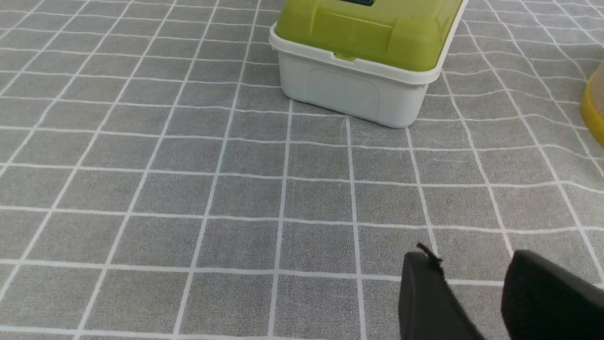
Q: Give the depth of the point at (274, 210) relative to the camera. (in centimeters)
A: 27.1
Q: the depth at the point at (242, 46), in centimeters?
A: 42.8
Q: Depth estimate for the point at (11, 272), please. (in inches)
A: 9.1
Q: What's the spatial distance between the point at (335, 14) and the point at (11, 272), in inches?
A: 10.3
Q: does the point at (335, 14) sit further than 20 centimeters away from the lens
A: yes
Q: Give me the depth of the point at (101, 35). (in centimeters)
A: 43.1
